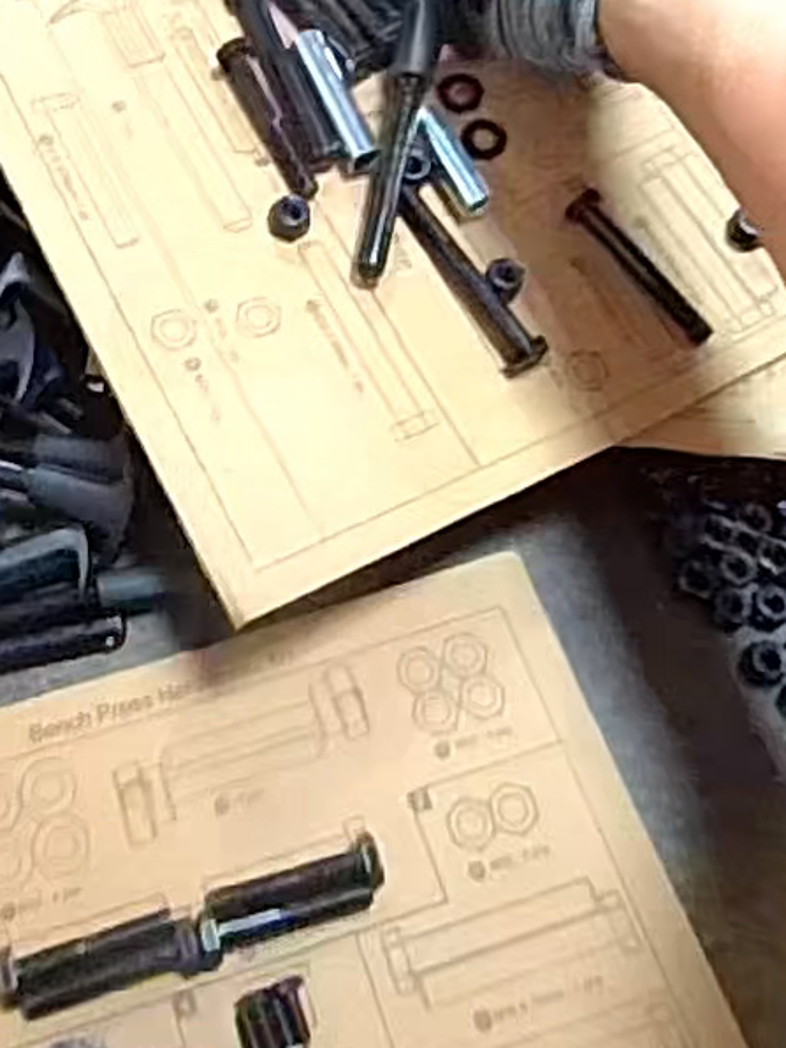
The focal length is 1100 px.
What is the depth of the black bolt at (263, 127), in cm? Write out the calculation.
Edge pixels: (225, 43), (309, 200)
Physical span ≈ 7.5 cm
Apparent span = √((309 − 225)² + (200 − 43)²) = 178 px
Distance = focal length × physical span ÷ apparent span = 1100 × 7.5 ÷ 178 = 46.3 cm
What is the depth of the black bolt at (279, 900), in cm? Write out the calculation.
Edge pixels: (199, 933), (383, 865)
Physical span ≈ 6.7 cm
Apparent span = √((383 − 199)² + (933 − 865)²) = 196 px
Distance = focal length × physical span ÷ apparent span = 1100 × 6.7 ÷ 196 = 37.6 cm
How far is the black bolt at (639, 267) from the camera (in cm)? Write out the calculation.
Edge pixels: (574, 198), (711, 336)
Physical span ≈ 7.8 cm
Apparent span = √((711 − 574)² + (336 − 198)²) = 194 px
Distance = focal length × physical span ÷ apparent span = 1100 × 7.8 ÷ 194 = 44.2 cm
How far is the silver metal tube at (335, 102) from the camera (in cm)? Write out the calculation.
Edge pixels: (307, 30), (367, 171)
Physical span ≈ 6.4 cm
Apparent span = √((367 − 307)² + (171 − 30)²) = 153 px
Distance = focal length × physical span ÷ apparent span = 1100 × 6.4 ÷ 153 = 46.0 cm
